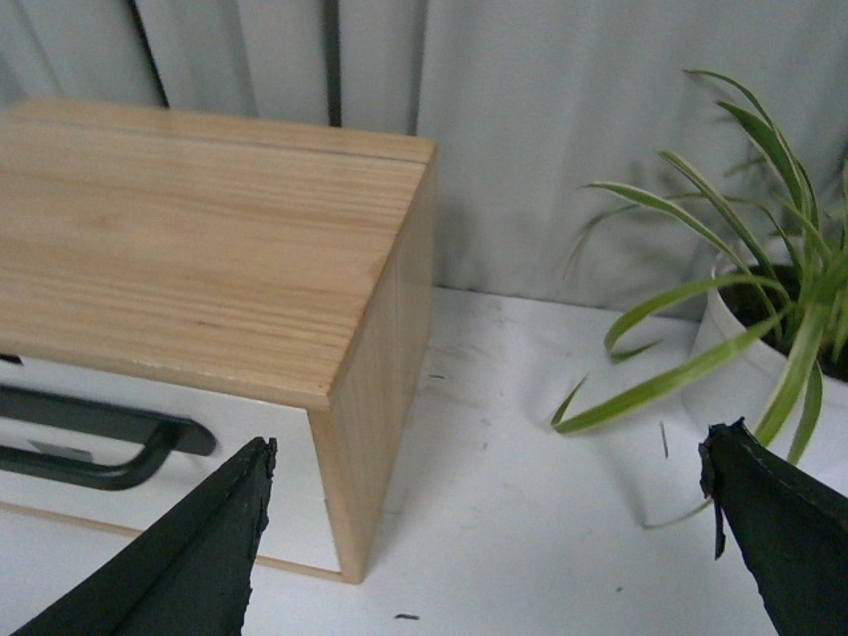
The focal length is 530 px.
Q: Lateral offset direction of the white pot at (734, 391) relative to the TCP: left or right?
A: right
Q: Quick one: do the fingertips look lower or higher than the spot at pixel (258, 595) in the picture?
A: higher
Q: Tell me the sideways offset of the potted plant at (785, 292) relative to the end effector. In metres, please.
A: 0.265 m right
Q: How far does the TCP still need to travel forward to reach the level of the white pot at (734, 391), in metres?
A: 0.238 m
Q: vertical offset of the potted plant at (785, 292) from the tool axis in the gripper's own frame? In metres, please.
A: 0.108 m down
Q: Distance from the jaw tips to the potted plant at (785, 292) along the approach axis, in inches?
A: 11.1 in
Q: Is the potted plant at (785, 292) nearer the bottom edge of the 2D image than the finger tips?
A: no
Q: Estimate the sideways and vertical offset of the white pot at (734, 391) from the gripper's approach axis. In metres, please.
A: 0.223 m right and 0.169 m down
